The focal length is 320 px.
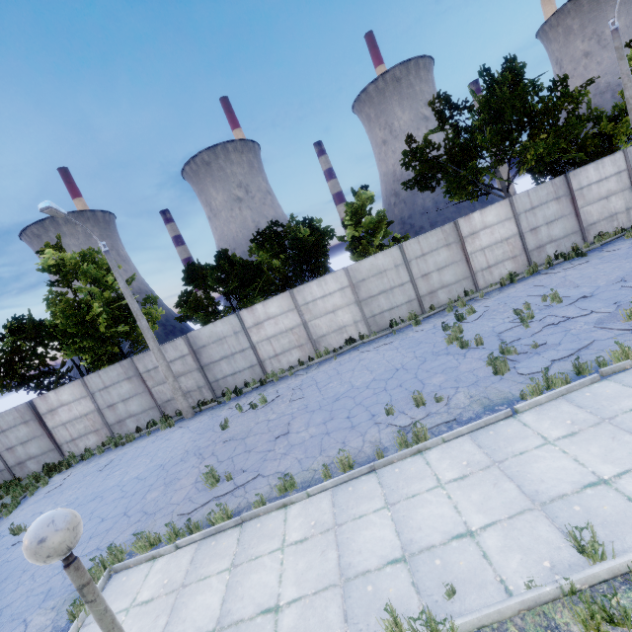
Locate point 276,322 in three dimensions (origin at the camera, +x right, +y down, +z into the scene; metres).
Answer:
(-2.02, 0.32, 15.98)

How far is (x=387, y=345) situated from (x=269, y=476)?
777cm

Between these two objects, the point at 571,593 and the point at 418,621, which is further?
the point at 418,621

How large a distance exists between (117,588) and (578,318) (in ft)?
43.0

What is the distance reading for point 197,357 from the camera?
52.6 feet

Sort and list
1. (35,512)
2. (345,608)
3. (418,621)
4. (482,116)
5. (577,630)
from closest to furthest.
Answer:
(577,630) < (418,621) < (345,608) < (35,512) < (482,116)

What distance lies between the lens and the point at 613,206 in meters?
15.6

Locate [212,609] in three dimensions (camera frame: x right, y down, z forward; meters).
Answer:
(-1.63, 4.64, 4.99)

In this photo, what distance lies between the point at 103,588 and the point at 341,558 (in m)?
5.26

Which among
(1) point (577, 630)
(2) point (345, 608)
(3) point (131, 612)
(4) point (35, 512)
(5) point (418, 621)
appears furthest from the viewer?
(4) point (35, 512)

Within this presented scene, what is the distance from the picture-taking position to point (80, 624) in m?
5.73

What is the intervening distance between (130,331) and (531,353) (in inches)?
740

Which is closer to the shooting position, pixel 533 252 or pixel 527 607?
pixel 527 607

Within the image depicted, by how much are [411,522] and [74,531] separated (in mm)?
4667

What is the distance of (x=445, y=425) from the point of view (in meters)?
7.01

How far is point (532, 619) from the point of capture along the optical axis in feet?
11.0

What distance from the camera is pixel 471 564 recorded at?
13.5ft

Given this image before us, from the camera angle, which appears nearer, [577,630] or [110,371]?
[577,630]

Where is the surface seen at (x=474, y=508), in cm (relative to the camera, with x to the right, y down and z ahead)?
(243, 295, 485)

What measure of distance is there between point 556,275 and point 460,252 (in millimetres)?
4026

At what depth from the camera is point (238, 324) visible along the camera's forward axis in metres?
15.9

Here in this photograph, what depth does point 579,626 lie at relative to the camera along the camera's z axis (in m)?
3.17

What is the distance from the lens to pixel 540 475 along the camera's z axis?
4918 mm
